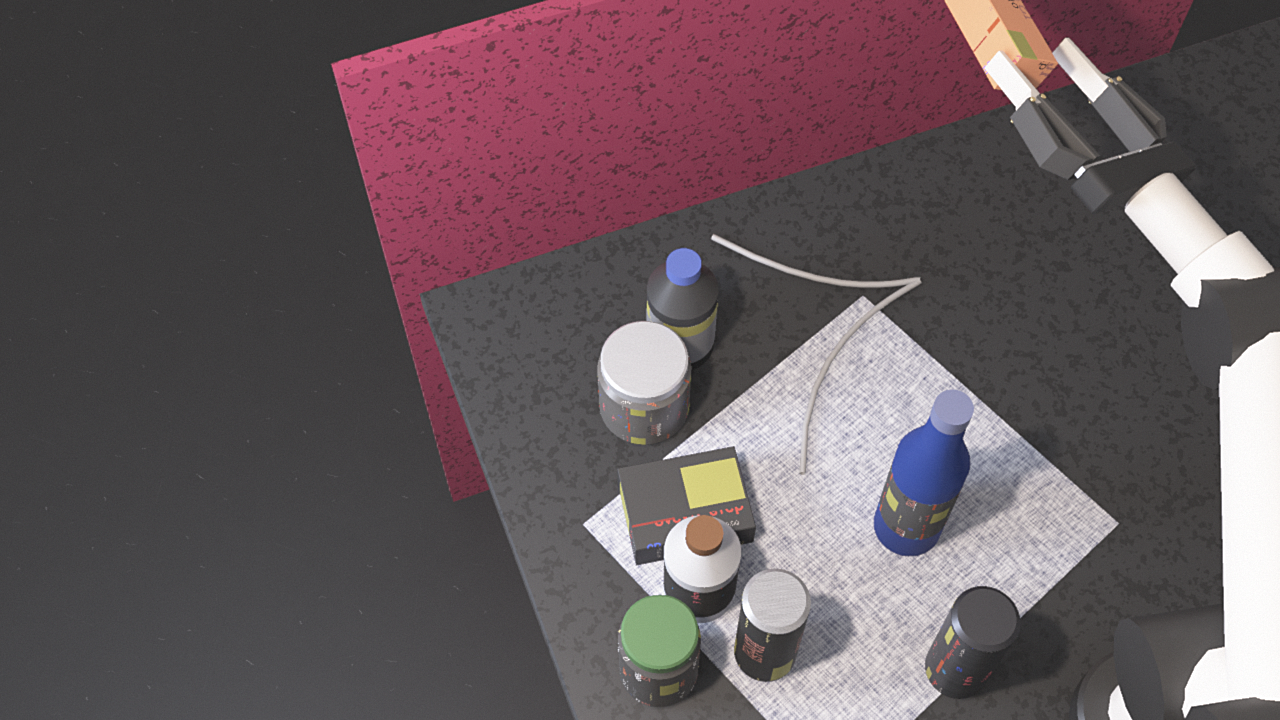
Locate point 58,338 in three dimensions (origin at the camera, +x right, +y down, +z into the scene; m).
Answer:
(-0.941, -0.035, 2.469)

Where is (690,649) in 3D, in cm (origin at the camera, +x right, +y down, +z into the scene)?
(3.9, 22.6, 119.0)

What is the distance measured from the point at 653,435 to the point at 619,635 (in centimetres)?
21.8

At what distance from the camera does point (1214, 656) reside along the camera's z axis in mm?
1078

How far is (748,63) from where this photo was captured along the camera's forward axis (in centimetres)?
166.4

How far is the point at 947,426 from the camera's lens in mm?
1144

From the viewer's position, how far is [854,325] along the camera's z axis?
1.441m

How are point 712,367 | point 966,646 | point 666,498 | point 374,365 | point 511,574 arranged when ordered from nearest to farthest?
point 966,646 < point 666,498 < point 712,367 < point 511,574 < point 374,365

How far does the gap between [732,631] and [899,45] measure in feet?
2.516

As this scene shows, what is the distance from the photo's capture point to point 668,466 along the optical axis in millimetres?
1337

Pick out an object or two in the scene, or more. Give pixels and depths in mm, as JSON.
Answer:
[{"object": "bottle", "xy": [685, 302], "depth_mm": 1332}]

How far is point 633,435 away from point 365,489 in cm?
106.4

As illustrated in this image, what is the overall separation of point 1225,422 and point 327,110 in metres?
1.891

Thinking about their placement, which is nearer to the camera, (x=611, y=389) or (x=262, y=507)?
(x=611, y=389)

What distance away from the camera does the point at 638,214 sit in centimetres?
183.9

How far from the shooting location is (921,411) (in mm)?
1403

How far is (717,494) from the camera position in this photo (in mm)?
1324

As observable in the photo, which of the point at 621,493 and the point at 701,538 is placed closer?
the point at 701,538
